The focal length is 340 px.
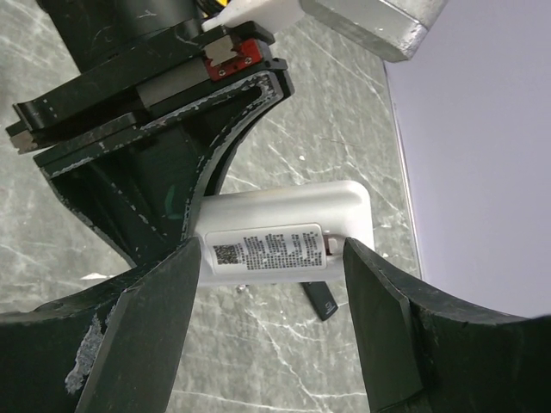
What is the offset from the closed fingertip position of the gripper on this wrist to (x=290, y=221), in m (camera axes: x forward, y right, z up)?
(0.004, 0.009, 0.011)

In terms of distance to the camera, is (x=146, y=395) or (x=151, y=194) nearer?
(x=146, y=395)

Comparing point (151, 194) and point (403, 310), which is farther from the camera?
point (151, 194)

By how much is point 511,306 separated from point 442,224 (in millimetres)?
192

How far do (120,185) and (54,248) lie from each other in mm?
284

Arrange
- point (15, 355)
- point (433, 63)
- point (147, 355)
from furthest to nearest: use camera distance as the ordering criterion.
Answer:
point (433, 63), point (147, 355), point (15, 355)

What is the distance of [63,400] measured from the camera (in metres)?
0.064

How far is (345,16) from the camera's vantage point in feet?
0.342

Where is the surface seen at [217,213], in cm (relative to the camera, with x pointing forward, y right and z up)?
(16.2, -3.1, -0.4)

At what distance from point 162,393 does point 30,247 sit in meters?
0.331

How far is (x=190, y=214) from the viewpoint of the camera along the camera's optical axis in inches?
5.80

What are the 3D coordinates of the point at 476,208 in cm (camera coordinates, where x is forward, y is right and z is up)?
(64.5, 37.4, -0.8)

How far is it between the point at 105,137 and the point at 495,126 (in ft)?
2.259

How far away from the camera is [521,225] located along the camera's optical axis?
1.905ft

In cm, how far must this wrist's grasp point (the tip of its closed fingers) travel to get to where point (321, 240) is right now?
2.3

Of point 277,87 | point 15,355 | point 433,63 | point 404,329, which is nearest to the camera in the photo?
point 15,355

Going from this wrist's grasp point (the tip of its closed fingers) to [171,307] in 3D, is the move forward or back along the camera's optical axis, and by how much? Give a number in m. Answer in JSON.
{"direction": "back", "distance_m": 0.036}

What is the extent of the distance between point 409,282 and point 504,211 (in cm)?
62.9

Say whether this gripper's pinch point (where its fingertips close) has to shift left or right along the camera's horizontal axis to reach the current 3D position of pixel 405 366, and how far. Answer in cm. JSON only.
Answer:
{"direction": "right", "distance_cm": 3.2}

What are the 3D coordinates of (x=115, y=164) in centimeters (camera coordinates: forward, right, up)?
(14.1, -6.9, 1.7)

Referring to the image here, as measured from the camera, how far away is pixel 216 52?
107mm

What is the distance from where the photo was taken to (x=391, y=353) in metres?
0.084

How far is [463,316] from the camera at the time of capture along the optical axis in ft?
0.215

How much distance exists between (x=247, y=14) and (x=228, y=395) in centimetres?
44.6

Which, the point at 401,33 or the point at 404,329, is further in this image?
the point at 401,33

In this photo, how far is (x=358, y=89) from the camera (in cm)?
72.7

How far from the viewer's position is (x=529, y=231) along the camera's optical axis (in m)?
0.570
